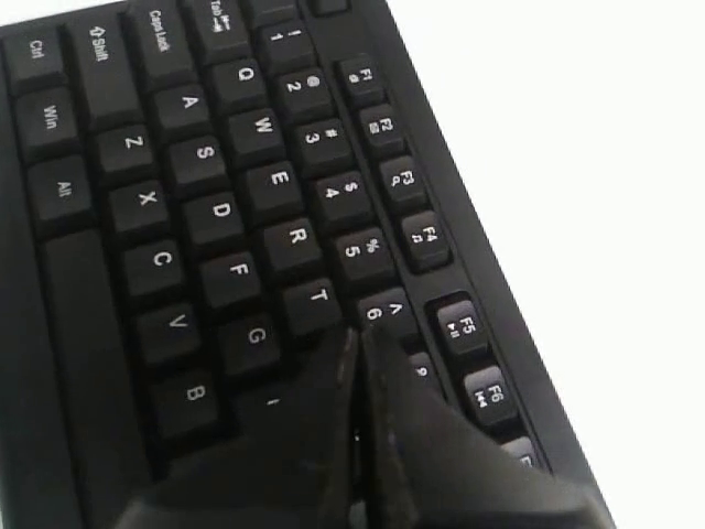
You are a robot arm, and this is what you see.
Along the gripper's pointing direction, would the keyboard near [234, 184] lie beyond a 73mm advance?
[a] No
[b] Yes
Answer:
[a]
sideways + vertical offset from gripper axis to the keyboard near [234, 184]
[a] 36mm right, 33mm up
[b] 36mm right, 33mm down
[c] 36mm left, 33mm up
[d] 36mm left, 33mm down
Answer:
[c]
